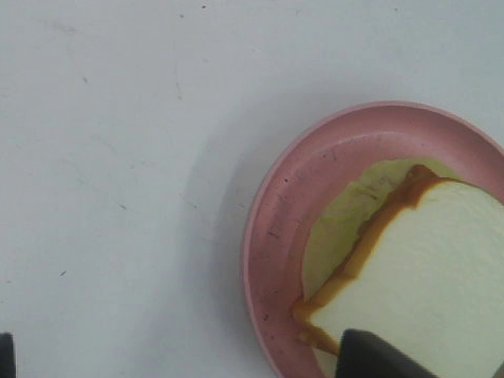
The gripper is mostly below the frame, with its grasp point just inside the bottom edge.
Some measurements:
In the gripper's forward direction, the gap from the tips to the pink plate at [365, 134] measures 24 centimetres.
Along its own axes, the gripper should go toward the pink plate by 13 centimetres right and 1 centimetre up.
